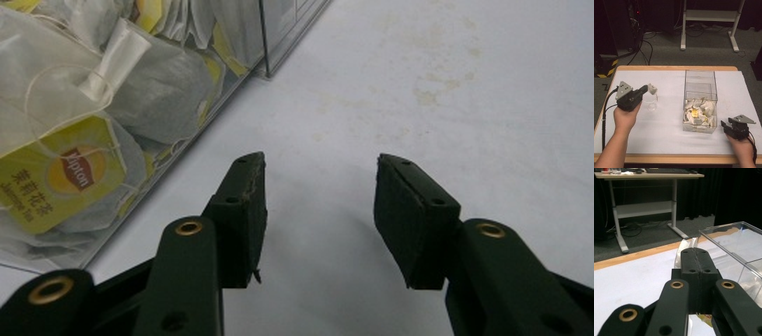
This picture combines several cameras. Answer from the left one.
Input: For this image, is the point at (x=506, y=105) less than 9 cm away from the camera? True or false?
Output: false
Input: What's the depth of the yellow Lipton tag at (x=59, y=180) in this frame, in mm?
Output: about 83 mm
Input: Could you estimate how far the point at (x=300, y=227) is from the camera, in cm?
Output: about 12 cm
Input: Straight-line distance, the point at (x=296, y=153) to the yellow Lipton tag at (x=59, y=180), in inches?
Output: about 3 in
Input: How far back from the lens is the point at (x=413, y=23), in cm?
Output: about 18 cm
